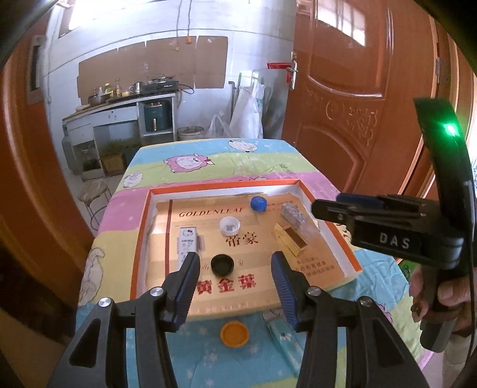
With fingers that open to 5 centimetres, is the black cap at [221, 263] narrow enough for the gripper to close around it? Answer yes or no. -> yes
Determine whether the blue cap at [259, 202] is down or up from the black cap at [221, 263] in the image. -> up
